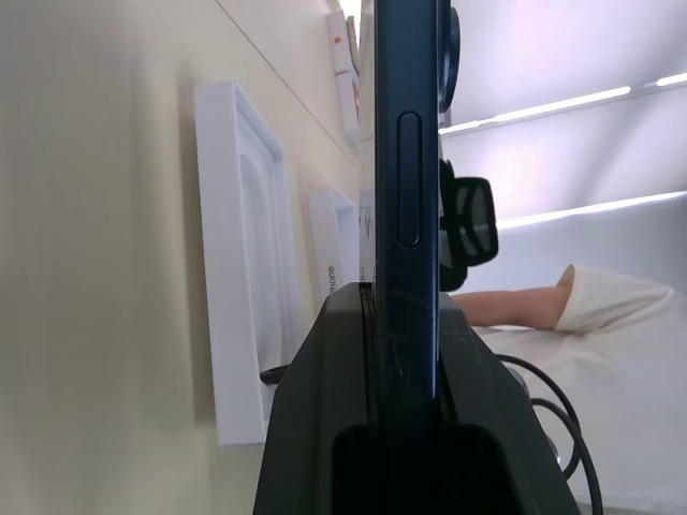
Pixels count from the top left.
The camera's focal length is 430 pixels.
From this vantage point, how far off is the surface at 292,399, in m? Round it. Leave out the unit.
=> 0.06
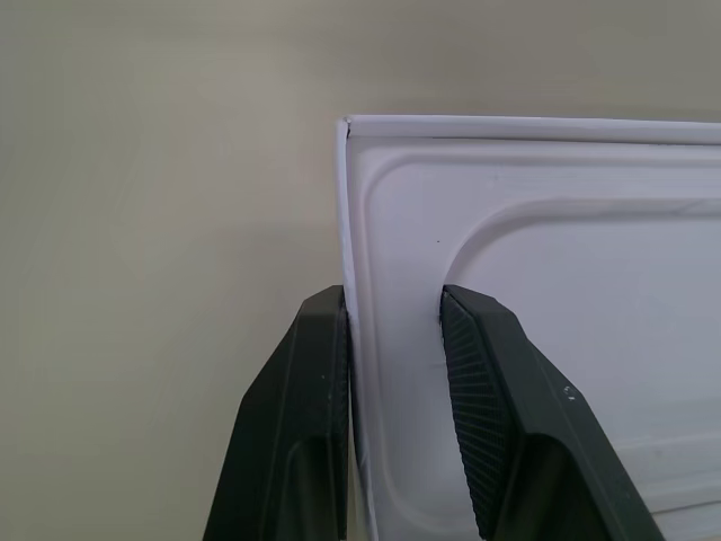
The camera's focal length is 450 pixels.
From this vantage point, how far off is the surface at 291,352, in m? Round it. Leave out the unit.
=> 0.07
